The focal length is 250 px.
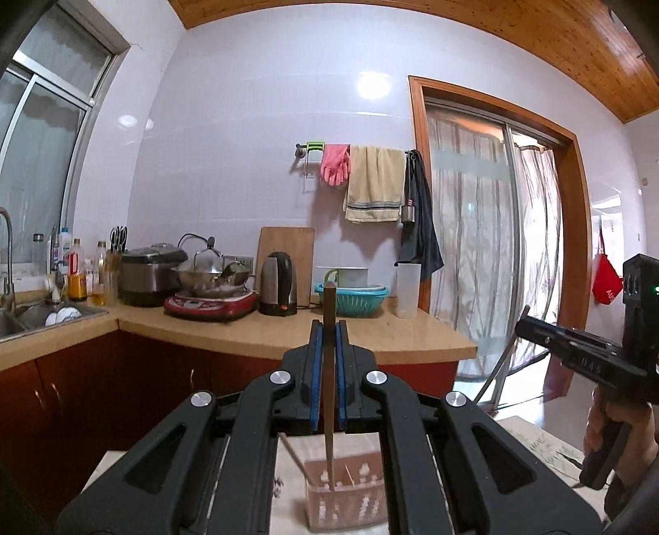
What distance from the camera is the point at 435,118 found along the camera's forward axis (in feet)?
4.464

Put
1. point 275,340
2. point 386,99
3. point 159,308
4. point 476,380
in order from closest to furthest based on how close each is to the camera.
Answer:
point 275,340, point 159,308, point 386,99, point 476,380

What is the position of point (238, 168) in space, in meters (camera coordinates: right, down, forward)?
(-0.462, -0.490, 1.165)

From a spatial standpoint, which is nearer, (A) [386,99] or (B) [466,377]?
(A) [386,99]

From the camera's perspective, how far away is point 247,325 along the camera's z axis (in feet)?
2.455

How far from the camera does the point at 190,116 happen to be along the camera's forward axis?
1.167m

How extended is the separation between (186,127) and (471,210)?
1.789 metres

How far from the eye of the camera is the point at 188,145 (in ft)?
3.841

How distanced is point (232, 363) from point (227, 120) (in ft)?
4.054

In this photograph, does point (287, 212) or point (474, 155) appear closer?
point (287, 212)

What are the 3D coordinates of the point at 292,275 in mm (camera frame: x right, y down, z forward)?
(-131, 34, 897)

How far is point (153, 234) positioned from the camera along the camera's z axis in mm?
1182

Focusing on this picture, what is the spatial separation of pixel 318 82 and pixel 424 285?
121.7cm

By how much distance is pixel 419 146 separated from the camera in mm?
1116

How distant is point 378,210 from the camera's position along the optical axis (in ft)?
3.474

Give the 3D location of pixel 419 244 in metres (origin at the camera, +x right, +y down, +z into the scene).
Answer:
(0.386, -0.092, 1.048)

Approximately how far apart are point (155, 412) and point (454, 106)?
216.9 cm

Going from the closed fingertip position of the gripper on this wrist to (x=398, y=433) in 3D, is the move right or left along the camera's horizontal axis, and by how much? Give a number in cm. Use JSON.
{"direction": "right", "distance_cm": 1.8}

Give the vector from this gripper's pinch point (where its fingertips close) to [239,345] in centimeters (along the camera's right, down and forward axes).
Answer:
(-23.1, 17.0, 46.8)

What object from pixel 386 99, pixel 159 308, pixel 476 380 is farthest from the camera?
pixel 476 380

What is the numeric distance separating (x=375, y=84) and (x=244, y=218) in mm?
1026

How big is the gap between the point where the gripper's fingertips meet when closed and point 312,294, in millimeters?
992

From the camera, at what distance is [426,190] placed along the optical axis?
1053mm

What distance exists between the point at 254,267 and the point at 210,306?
0.422m

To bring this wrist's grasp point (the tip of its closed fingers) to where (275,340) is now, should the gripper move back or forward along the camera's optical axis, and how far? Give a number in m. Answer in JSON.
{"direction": "forward", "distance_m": 0.504}

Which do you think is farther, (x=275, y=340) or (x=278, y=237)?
(x=278, y=237)

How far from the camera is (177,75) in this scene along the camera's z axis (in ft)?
3.814
